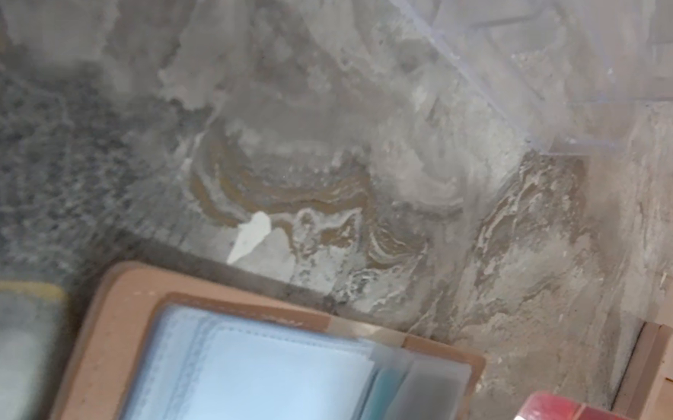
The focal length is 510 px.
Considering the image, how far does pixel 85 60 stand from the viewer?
0.283 ft

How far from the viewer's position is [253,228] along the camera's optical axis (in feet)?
0.38

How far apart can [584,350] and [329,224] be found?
0.986ft

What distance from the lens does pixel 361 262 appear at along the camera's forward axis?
0.473 ft

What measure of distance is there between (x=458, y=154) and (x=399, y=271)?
0.135ft

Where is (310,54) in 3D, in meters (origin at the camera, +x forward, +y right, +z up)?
(0.117, -0.005, 0.031)

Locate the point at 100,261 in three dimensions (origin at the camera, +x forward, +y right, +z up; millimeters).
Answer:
(94, -41, -9)

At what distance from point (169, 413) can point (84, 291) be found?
2.8 centimetres

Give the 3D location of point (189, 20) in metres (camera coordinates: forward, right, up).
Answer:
(0.097, -0.025, 0.030)

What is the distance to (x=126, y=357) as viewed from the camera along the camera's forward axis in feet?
0.31

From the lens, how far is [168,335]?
97 mm

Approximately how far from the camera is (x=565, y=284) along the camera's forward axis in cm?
28.0

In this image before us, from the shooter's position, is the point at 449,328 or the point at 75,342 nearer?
the point at 75,342

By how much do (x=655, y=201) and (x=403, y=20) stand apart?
352 mm

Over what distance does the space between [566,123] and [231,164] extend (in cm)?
16.9

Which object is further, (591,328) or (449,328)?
(591,328)

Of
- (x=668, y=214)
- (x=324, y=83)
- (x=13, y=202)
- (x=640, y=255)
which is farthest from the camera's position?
(x=668, y=214)

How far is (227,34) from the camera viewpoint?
0.335ft

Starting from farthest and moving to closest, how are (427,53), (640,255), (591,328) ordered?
(640,255) → (591,328) → (427,53)

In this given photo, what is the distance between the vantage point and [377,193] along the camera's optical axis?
0.470 feet

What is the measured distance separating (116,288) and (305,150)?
50 millimetres

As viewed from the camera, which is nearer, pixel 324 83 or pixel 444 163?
pixel 324 83

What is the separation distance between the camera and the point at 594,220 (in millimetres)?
291
